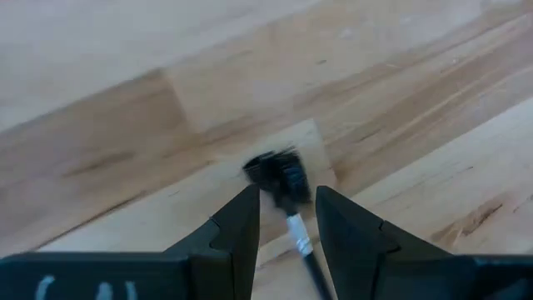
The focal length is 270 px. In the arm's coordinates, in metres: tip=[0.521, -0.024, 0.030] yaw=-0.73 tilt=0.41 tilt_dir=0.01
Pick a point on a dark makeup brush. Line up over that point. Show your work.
Dark makeup brush: at (283, 187)
Where the gripper would land: (284, 194)
Gap right in the picture ≈ -0.001 m
Gap up in the picture ≈ 0.002 m
Picture right, in the arm's axes = (cos(yaw), sin(yaw)) = (cos(-0.73), sin(-0.73)) = (0.745, -0.667)
Picture up, in the arm's axes = (-sin(yaw), cos(yaw)) = (0.667, 0.745)
Move = gap right * picture right + gap up * picture up = -0.001 * (0.745, -0.667) + 0.002 * (0.667, 0.745) = (0.001, 0.002) m
Goal = tip + move = (0.521, -0.024) + (0.001, 0.002) = (0.522, -0.022) m
Distance to move = sqrt(0.001^2 + 0.002^2) = 0.002 m
Lined up to begin with (within 0.02 m)? 0.002 < 0.02, so yes
